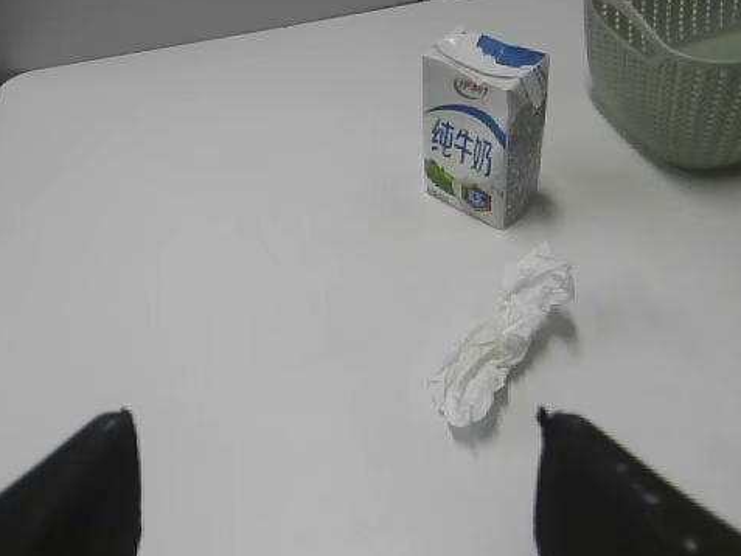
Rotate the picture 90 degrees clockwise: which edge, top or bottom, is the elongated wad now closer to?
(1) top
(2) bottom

2

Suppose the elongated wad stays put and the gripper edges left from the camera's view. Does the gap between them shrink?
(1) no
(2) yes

1

